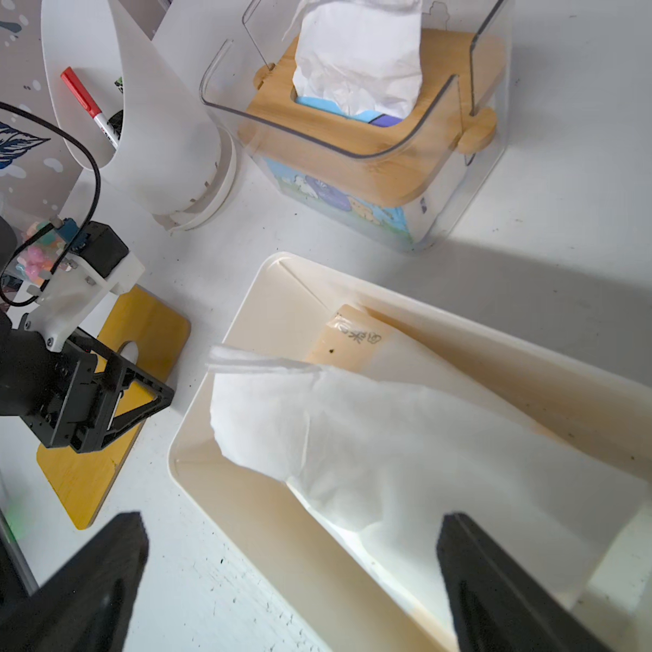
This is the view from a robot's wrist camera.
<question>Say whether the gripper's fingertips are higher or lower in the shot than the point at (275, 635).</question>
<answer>higher</answer>
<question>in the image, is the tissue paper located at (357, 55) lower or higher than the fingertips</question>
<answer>higher</answer>
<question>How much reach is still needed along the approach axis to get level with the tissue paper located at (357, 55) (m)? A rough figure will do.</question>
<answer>0.19</answer>
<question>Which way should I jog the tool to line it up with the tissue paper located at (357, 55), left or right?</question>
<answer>right</answer>
